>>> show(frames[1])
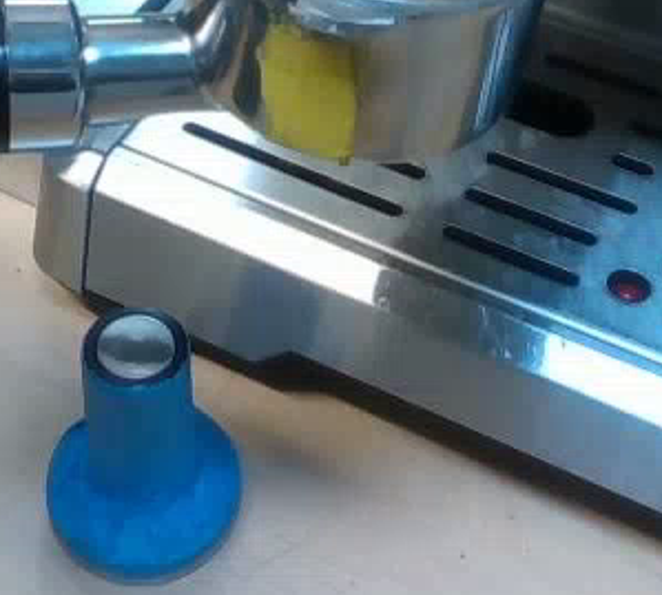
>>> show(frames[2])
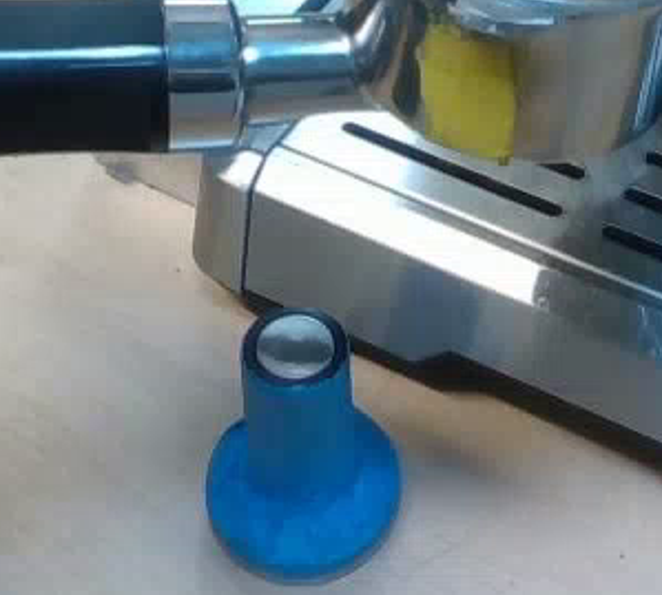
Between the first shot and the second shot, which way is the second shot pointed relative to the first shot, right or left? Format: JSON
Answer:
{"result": "left"}
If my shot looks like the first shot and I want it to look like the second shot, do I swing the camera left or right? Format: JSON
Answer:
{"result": "left"}
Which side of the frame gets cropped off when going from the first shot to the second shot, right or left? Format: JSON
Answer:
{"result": "right"}
